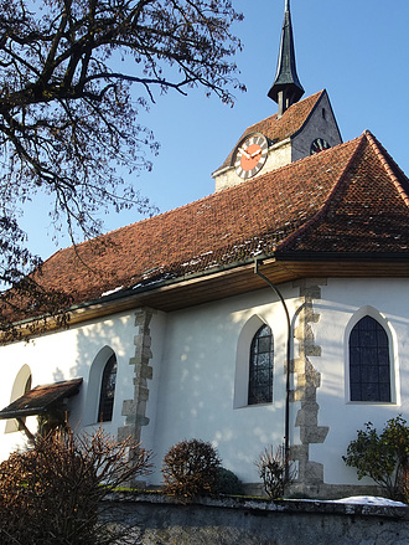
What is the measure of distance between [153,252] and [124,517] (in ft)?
32.4

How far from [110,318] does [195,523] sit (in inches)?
327

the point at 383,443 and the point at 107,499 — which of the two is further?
the point at 383,443

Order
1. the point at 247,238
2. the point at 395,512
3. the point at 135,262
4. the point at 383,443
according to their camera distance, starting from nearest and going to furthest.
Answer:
the point at 395,512 < the point at 383,443 < the point at 247,238 < the point at 135,262

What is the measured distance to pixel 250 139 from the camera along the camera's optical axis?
3167 cm

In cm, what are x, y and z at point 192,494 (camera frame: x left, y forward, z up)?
(13, 751, -247)

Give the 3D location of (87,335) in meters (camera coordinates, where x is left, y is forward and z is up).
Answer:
(2.69, 15.73, -1.46)

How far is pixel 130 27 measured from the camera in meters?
11.5

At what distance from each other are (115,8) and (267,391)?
7202 millimetres

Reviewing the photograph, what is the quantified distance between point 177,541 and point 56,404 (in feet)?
27.3

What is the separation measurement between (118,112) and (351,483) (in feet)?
25.2

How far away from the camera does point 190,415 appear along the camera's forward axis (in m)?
13.3

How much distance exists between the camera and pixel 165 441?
44.6 feet

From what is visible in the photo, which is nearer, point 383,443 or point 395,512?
point 395,512

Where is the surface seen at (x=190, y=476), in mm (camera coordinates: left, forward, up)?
(165, 7888, -2371)

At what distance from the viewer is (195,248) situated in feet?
48.8

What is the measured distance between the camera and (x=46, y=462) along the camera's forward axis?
619cm

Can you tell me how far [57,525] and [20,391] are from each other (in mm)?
12351

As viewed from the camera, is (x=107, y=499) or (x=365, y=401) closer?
(x=107, y=499)

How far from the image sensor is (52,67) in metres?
11.4

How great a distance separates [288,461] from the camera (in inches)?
428

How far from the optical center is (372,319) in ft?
38.7

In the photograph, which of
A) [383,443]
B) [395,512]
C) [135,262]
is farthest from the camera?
[135,262]
